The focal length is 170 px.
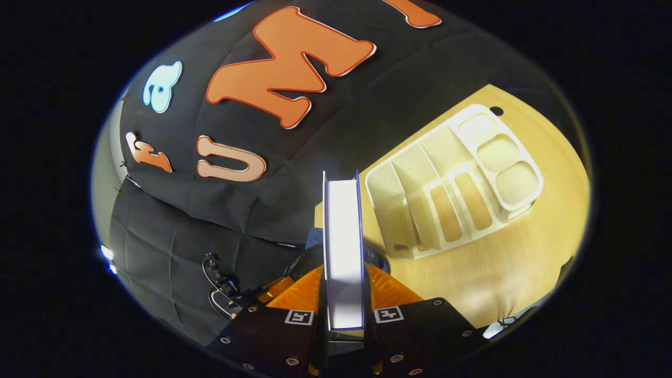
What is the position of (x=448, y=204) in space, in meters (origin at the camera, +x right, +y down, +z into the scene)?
(0.292, 0.034, 0.367)

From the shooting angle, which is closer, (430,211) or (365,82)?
(365,82)

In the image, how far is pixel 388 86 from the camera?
0.343m

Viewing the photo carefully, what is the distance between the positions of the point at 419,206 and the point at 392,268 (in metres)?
0.224

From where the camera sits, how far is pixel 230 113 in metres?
0.350

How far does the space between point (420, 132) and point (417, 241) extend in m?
0.432

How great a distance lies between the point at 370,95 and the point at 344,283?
46.6cm

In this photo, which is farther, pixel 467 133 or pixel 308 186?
pixel 308 186

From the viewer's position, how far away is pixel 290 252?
1076 millimetres

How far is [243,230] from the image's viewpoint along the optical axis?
817 mm

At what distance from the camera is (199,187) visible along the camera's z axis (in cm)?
57.9

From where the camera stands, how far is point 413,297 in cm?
7.7

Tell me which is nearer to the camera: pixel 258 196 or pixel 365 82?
pixel 365 82

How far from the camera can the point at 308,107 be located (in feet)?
1.272

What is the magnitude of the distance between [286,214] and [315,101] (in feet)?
2.102

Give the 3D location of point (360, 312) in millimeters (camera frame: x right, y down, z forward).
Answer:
(20, 117, 107)

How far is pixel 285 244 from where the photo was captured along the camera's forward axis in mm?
1004
